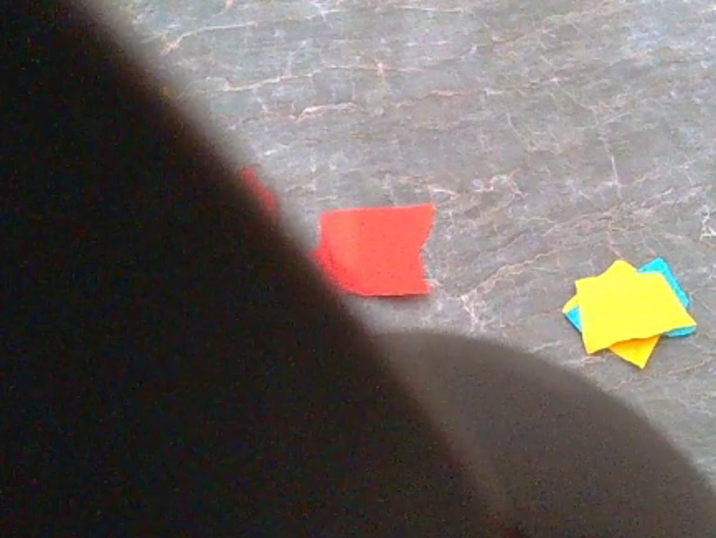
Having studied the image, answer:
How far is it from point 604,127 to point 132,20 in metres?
0.374

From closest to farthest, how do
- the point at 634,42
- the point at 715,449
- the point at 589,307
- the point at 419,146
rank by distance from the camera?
the point at 715,449 < the point at 589,307 < the point at 419,146 < the point at 634,42

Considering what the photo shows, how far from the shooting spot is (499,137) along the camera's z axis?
0.405m

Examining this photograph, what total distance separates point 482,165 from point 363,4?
0.191 m

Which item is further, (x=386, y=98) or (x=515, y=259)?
(x=386, y=98)

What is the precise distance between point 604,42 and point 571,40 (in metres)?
0.023

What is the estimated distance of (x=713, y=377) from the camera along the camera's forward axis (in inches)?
11.76

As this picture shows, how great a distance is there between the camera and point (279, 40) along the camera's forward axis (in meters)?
0.491

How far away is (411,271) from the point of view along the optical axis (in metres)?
0.358

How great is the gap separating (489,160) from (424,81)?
0.086 m

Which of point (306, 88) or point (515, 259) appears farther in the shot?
point (306, 88)

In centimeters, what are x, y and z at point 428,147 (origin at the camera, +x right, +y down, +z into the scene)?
(4.5, -7.7, 40.9)

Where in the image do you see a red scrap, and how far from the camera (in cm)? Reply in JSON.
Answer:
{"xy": [376, 248], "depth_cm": 37.1}

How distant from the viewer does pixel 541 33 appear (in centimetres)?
45.6

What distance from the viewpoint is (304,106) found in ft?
1.467

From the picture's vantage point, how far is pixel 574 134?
0.398 metres

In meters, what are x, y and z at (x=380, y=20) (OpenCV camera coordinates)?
(0.017, -0.186, 0.488)

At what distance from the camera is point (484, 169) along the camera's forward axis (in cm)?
39.3
